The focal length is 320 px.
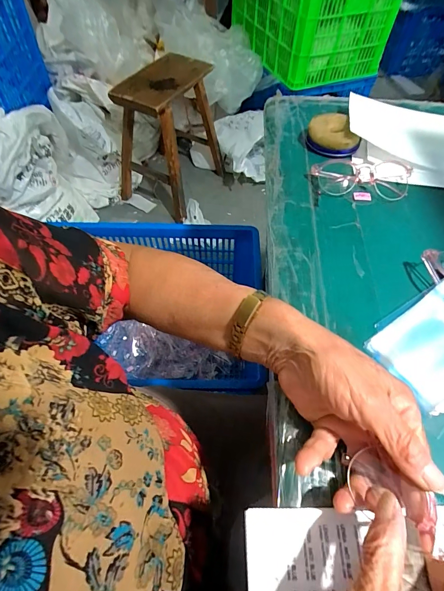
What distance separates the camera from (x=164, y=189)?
144.8 centimetres

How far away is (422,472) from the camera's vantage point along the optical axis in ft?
0.627

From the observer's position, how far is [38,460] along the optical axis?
0.197 metres

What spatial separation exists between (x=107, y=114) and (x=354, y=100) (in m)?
1.129

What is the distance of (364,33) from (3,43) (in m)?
1.282

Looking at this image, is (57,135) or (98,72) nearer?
(57,135)

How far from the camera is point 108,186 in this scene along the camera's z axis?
1423mm

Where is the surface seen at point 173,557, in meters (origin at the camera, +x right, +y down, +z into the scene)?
(-0.040, 0.215, 0.265)

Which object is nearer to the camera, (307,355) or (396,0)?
(307,355)

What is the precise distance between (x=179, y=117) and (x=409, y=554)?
1.737m

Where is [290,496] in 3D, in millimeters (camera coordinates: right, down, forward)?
(50, 146, 235)

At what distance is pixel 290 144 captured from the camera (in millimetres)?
464

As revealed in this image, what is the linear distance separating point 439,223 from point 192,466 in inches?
15.42

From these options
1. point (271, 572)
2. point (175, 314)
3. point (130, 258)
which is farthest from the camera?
point (130, 258)

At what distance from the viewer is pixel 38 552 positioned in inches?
7.12

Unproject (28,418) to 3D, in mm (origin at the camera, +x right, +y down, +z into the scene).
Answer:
(-120, 76, 201)

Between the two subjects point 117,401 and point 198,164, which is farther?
point 198,164

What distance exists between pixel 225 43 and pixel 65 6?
0.634 metres

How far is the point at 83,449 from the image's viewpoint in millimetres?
221

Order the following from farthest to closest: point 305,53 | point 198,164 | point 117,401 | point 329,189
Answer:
1. point 198,164
2. point 305,53
3. point 329,189
4. point 117,401

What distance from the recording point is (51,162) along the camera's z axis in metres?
1.135

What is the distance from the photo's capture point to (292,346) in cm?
23.3

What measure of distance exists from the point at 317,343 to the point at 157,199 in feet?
4.577
